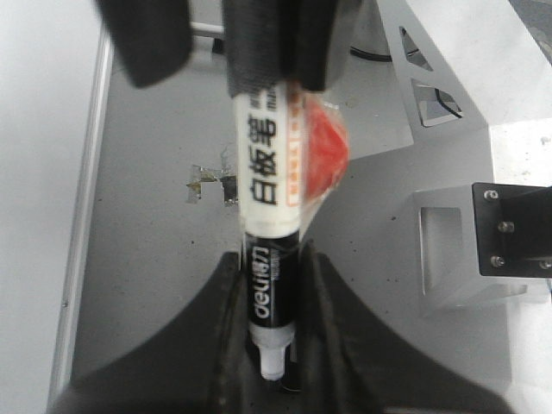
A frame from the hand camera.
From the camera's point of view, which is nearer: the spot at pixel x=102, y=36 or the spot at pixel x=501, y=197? spot at pixel x=501, y=197
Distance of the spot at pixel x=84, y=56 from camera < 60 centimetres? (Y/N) Y
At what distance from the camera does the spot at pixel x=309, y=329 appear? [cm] 10
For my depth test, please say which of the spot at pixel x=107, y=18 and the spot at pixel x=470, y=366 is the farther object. spot at pixel x=470, y=366
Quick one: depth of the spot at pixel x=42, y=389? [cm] 32
